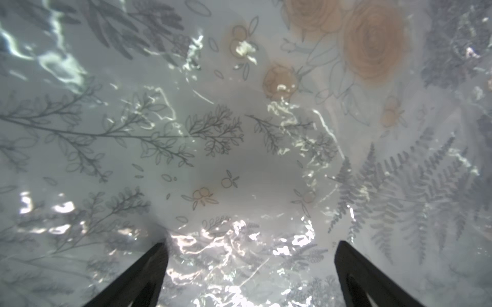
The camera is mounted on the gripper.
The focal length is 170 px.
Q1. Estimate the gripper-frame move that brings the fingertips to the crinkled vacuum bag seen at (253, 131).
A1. 0.3 centimetres to the right, 5.5 centimetres up and 2.6 centimetres forward

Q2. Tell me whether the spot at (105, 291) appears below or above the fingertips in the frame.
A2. Below

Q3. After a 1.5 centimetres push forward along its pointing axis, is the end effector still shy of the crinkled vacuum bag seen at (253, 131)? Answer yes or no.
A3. Yes

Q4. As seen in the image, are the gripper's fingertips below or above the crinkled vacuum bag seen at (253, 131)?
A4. Below

